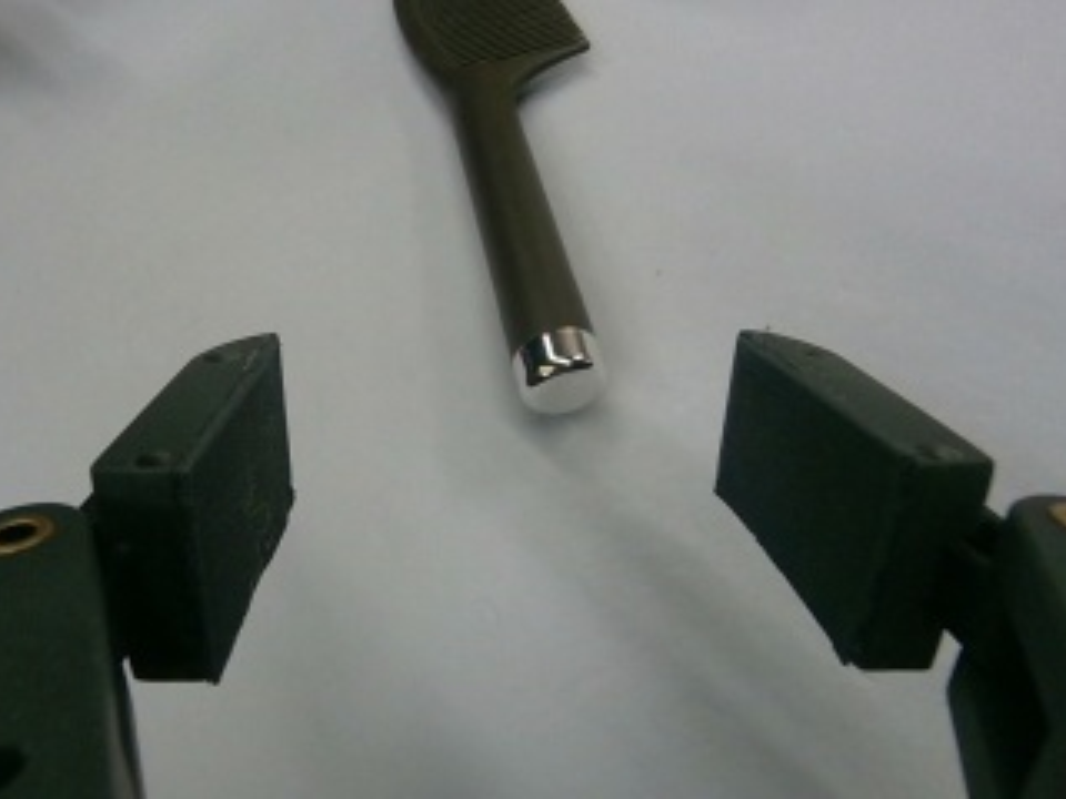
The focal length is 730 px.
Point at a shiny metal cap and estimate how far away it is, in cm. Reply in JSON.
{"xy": [561, 377], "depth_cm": 14.8}
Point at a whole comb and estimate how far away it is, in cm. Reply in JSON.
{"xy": [488, 41], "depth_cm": 21.8}
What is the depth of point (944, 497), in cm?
7.0
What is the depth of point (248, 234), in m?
0.22
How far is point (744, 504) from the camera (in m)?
0.10
